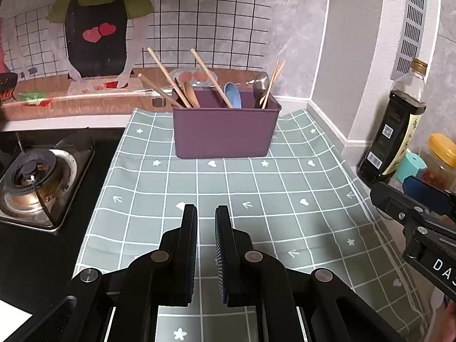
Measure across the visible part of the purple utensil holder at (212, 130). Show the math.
Actual size ≈ 18.1 cm
Edges: (173, 123), (276, 122)
Size in the image = √((276 − 173)² + (123 − 122)²) = 103 px
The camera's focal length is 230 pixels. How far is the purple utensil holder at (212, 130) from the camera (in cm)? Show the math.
Distance = focal length × actual size / size in the image = 230 × 18.1 / 103 = 40.4 cm
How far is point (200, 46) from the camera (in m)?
0.48
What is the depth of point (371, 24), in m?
0.29
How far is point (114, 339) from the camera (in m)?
0.04
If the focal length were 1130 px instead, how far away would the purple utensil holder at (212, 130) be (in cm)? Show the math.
Distance = focal length × actual size / size in the image = 1130 × 18.1 / 103 = 198.6 cm
